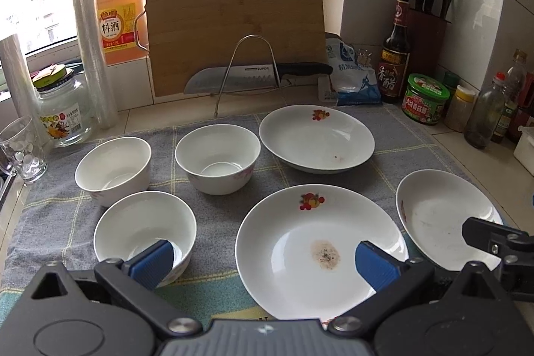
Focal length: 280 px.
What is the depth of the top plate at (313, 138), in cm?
42.2
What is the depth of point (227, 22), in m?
0.449
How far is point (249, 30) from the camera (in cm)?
46.8
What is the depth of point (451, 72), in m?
0.515
